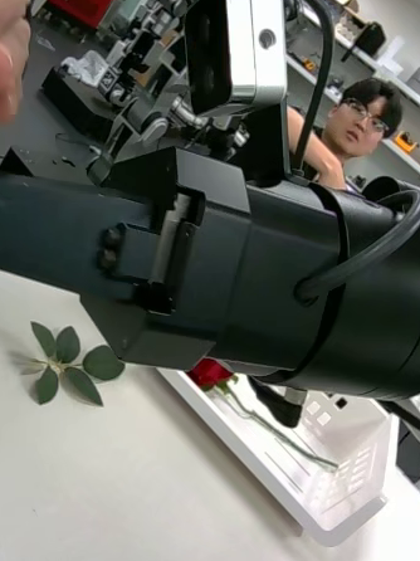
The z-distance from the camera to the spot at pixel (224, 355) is 16.2 centimetres.
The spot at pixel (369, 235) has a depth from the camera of 17.8 centimetres.
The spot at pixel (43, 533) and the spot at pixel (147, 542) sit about 10.6 centimetres from each other.
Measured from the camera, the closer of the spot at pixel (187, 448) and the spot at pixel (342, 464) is the spot at pixel (187, 448).
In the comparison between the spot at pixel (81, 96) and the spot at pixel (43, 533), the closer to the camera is the spot at pixel (43, 533).
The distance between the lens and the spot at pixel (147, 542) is 47.0 centimetres.
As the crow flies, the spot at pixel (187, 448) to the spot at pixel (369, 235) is 49.2 centimetres.
